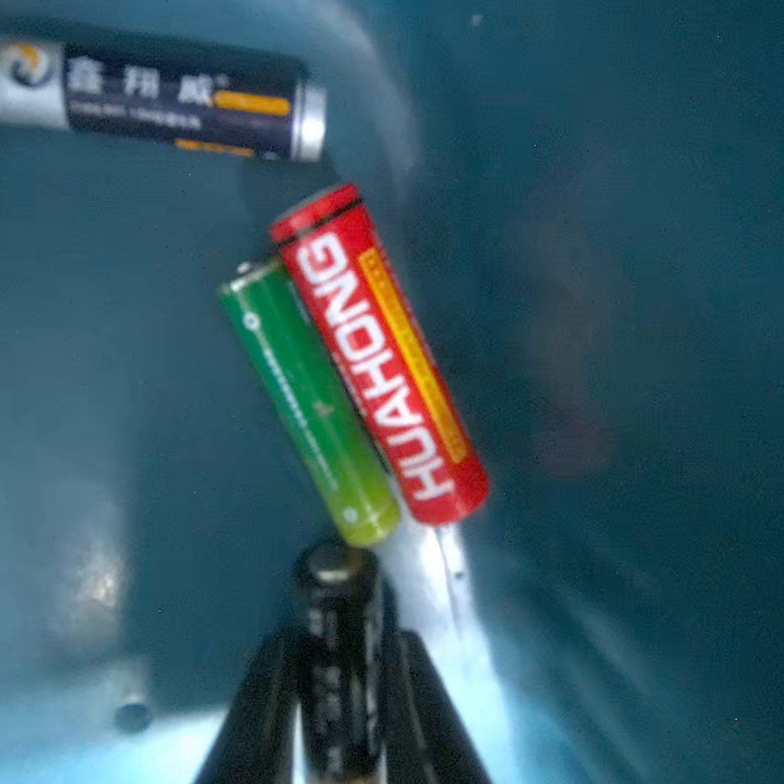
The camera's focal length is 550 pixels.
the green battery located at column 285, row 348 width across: 1 cm.
